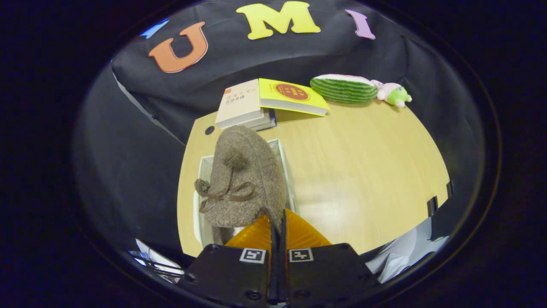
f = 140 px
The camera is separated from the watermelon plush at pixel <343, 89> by 0.432 metres.
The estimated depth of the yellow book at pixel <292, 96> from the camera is 0.447 metres.
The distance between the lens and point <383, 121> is 0.444 metres.
